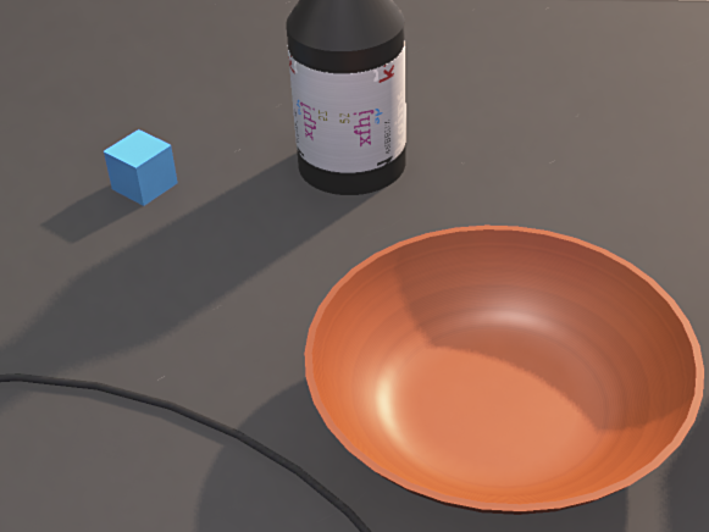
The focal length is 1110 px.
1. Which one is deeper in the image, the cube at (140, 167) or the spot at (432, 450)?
the cube at (140, 167)
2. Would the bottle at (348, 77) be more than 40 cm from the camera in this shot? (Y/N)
Y
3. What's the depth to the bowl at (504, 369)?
48.3 cm
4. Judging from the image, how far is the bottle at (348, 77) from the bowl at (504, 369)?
16.4 cm
